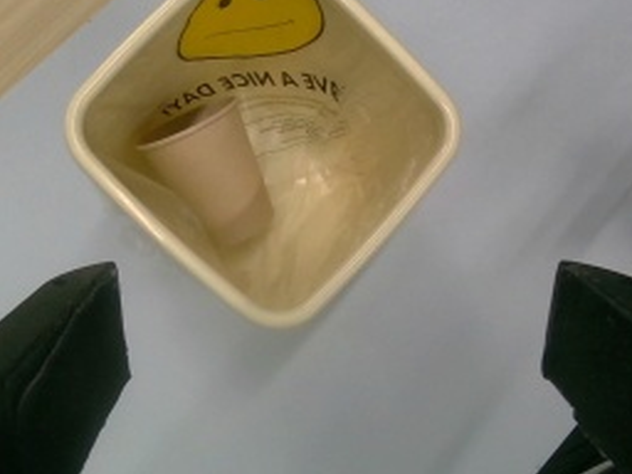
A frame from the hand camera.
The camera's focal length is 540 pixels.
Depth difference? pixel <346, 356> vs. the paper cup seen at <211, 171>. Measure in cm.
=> about 8.9 centimeters
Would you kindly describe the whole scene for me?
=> A cream-coloured bin sits on a pale bluish-grey surface, with a plain cup inside it and a yellow cartoon face and printed lettering showing on its wall. Two dark gripper fingers reach in from the left and right edges. A piece of something light and wood-like is visible in the top left corner.
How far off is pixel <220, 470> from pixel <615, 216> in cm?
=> about 38.3 centimeters
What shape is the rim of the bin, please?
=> Square with rounded corners
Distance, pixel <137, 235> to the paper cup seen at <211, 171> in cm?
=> about 10.1 centimeters
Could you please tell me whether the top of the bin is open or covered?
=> Open
